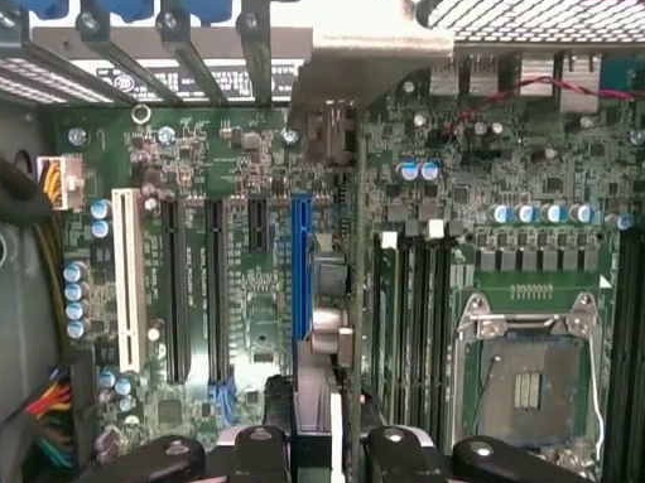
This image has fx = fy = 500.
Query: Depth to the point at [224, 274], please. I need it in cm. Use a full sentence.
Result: The depth of the point at [224, 274] is 23.8 cm.
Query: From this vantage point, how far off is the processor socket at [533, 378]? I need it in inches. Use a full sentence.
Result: The range from the camera to the processor socket at [533, 378] is 10.2 in.
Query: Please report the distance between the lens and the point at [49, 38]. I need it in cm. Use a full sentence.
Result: The camera sees the point at [49, 38] at a depth of 12.6 cm.
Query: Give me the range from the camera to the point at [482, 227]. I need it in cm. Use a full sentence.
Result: The camera is separated from the point at [482, 227] by 24.9 cm.
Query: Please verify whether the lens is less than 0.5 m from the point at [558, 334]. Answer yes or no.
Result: yes
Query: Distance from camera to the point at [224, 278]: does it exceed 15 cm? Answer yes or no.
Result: yes
